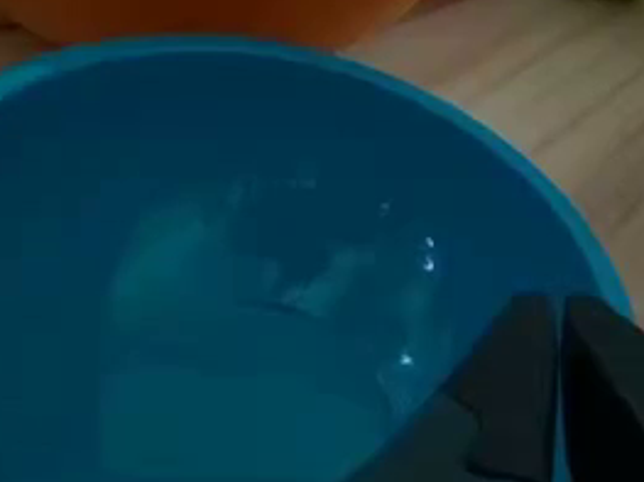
Question: I'm checking: point (x=167, y=108) further than 0.3 metres from the camera?
A: Yes
B: No
Answer: B: No

Question: Say which is more distant from the camera: the blue bowl near (x=177, y=277) or point (x=94, y=466).
A: the blue bowl near (x=177, y=277)
B: point (x=94, y=466)
Answer: A: the blue bowl near (x=177, y=277)

Question: Identify the one closer to the camera: point (x=184, y=187) or point (x=512, y=130).
A: point (x=512, y=130)
B: point (x=184, y=187)
Answer: B: point (x=184, y=187)

